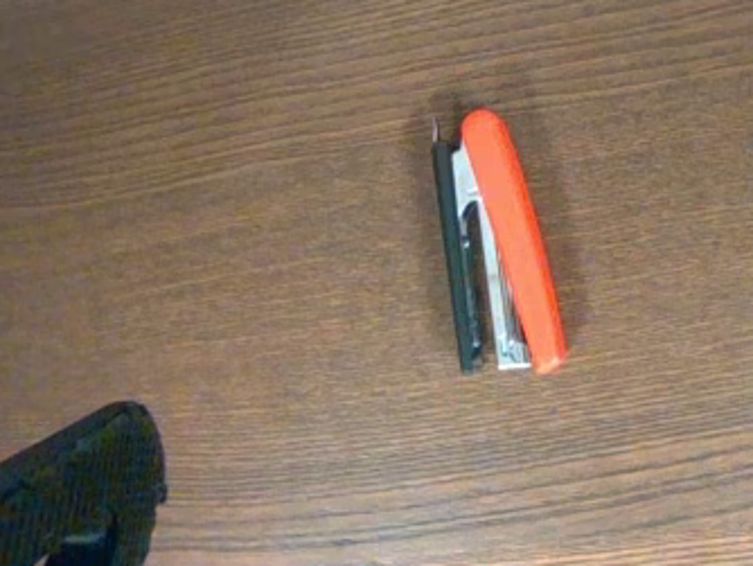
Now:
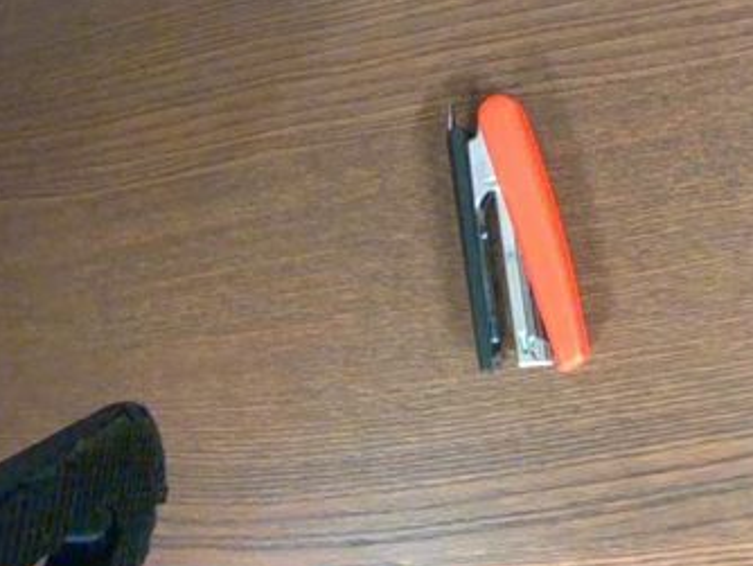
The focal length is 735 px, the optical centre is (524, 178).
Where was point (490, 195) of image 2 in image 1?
[472, 205]
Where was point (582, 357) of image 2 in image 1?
[559, 360]
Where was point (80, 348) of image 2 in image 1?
[69, 354]
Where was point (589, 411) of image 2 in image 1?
[565, 412]
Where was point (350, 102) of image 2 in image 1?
[338, 116]
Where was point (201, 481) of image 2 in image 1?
[187, 483]
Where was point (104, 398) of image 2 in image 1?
[93, 401]
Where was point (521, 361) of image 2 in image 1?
[501, 364]
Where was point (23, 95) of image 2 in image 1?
[18, 107]
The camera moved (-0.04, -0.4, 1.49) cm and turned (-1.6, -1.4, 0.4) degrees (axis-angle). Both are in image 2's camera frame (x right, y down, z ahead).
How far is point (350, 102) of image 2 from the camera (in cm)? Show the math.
Match in image 1: (338, 116)
Lens distortion: small
Corrected for the turn = (338, 116) rotated by (1.6, 1.4, -0.4) degrees = (356, 97)
Parallax in x = 356 - 350 = 6 px, too small to triangulate
Depth by eye ~ 31.1 cm
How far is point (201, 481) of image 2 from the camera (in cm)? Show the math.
Match in image 1: (187, 483)
Lens distortion: small
Corrected for the turn = (187, 483) rotated by (1.6, 1.4, -0.4) degrees = (214, 458)
Parallax in y = 458 - 481 = -23 px
Pixels from centre = 458 - 178 = 280 px
Depth = (focal length * move down - pixels from centre * move ahead) / parallax = (735 * (-0.4) - 280 * 1.49) / (-23) = (-294 - 417.2) / (-23) = -711.2 / (-23) = 30.9 cm
